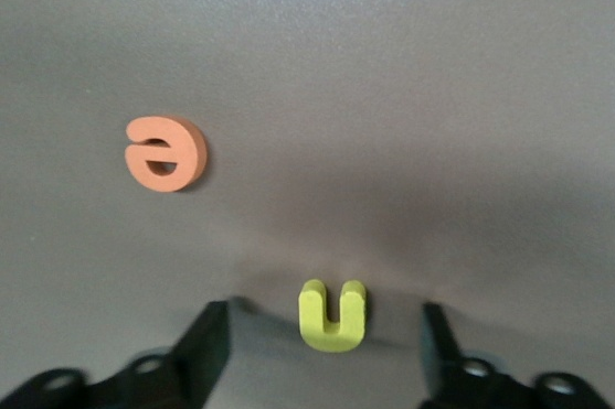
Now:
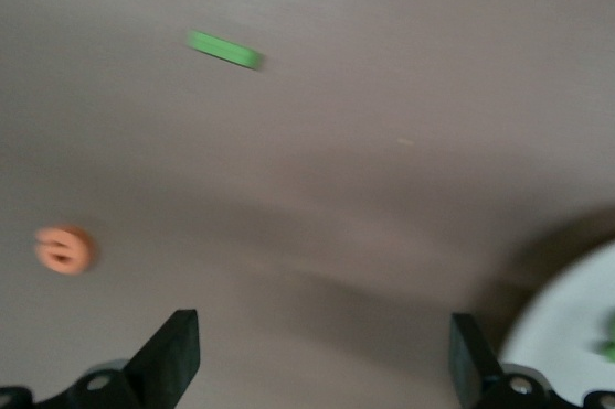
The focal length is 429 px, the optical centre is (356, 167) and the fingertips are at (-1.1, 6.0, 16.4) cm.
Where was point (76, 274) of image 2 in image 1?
[175, 191]
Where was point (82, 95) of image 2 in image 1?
out of view
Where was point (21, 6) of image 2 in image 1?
out of view
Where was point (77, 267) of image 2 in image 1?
[179, 180]
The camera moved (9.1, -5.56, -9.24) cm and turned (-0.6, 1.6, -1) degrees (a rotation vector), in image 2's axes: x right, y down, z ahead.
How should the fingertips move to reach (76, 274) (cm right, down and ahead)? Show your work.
Match in image 1: (175, 191)
Lens distortion: small
Corrected for the turn = (175, 191) rotated by (0.6, -1.6, 1) degrees = (160, 183)
Shift in y = 183 - 274 = -91 px
Pixels from centre = 183 - 167 = 16 px
Depth = (focal length * move down - pixels from centre * move ahead) / shift = (429 * (-5.56) - 16 * (-9.24)) / (-91) = (-2385.24 - (-147.84)) / (-91) = -2237.4 / (-91) = 24.6 cm
Right of the camera ≈ -16.3 cm
Down from the camera ≈ 6.3 cm
Offset = (right, down, depth) - fingertips = (-16.3, 6.3, 24.6) - (-1.1, 6.0, 16.4) = (-15.2, 0.3, 8.2) cm
Between the fingers? no
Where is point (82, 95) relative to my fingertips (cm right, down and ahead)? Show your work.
Match in image 1: out of view, so can't triangulate
Depth ≈ 21.9 cm
Right of the camera ≈ -14.2 cm
Down from the camera ≈ -3.7 cm
Offset = (right, down, depth) - fingertips = (-14.2, -3.7, 21.9) - (-1.1, 6.0, 16.4) = (-13.1, -9.7, 5.5) cm
Between the fingers? no
